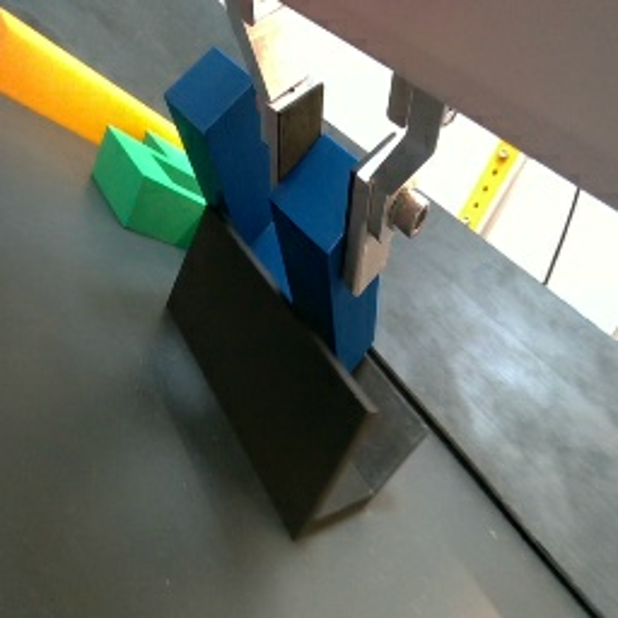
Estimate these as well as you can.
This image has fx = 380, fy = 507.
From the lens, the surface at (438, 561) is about 19.4 centimetres away.
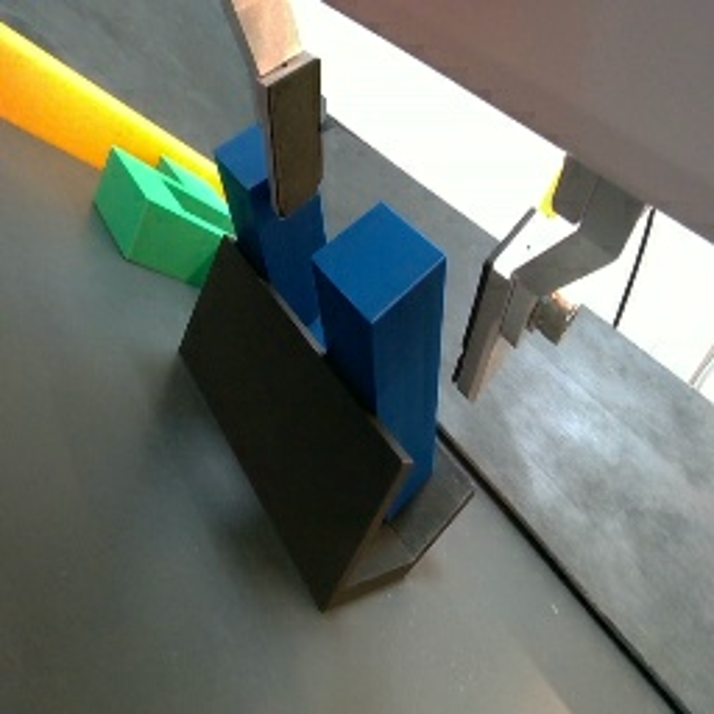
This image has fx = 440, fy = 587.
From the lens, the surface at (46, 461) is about 12.1 centimetres away.
